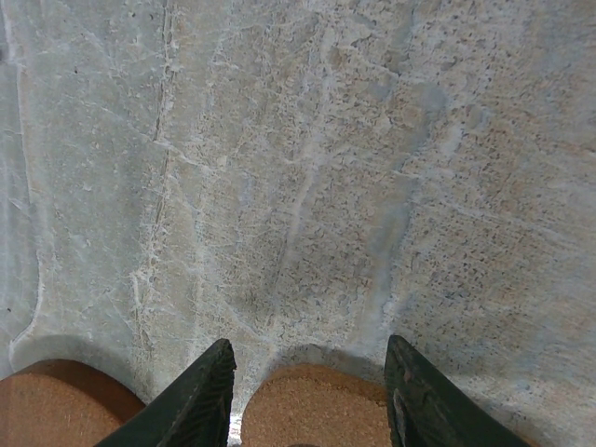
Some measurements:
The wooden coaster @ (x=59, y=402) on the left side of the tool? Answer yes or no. yes
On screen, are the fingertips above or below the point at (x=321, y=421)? The fingertips appear above the point at (x=321, y=421) in the image.
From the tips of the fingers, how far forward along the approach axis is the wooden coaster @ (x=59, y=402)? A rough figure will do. 2 cm ahead.
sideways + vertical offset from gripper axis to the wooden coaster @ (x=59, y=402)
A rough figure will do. Shift 9 cm to the left and 4 cm down.
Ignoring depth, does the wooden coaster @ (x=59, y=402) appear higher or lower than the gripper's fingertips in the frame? In the frame, the wooden coaster @ (x=59, y=402) appears lower than the gripper's fingertips.
